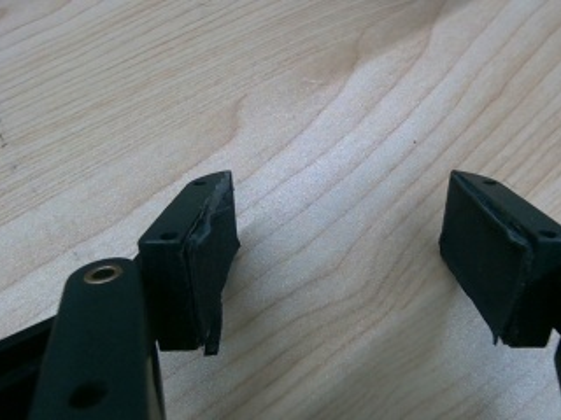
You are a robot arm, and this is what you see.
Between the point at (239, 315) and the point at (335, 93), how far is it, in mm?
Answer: approx. 80mm
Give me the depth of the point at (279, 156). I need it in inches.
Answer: approx. 4.7in
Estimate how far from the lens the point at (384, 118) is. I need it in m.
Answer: approx. 0.124m
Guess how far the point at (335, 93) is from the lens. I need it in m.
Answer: approx. 0.130m
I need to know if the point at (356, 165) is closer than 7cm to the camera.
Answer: no
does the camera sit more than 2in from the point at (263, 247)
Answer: yes
